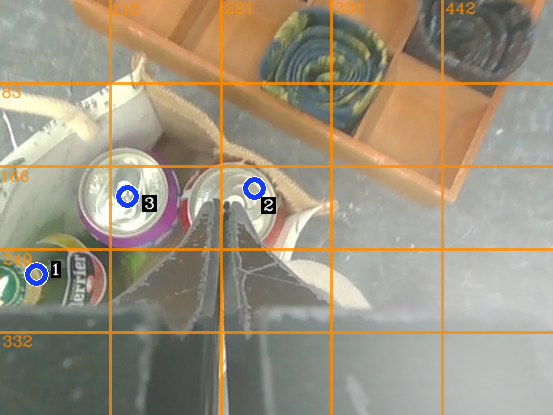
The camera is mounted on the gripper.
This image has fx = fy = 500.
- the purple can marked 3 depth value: 29.9cm
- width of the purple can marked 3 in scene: 6.0cm
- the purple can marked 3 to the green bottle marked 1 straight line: 8.2cm
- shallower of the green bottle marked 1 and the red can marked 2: the green bottle
